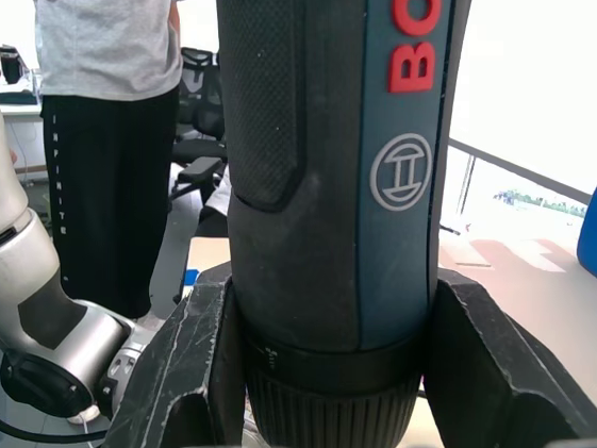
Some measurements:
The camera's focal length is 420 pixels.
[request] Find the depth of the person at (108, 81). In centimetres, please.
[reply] 92.0 cm.
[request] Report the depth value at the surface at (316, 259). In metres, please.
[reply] 0.062 m.
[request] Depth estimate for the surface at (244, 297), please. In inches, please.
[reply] 2.9 in.
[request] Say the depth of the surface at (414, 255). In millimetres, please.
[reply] 66 mm.
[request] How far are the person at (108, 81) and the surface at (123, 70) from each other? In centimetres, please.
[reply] 4.2 cm.
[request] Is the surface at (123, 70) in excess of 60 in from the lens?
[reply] No.
